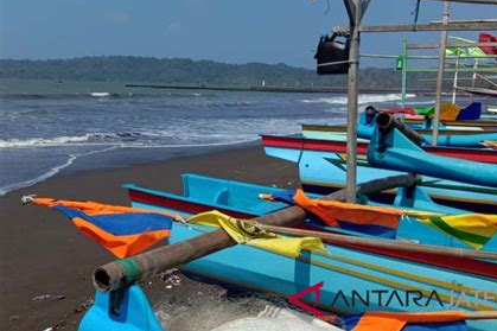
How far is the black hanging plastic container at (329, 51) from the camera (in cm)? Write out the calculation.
Opposite edges: (333, 33), (333, 74)
Physical span ≈ 33.7 cm
Span in pixels = 74 − 33 = 41 px
Focal length ≈ 570 px
Depth = focal length × physical span / span in pixels = 570 × 33.7 / 41 = 468.5 cm
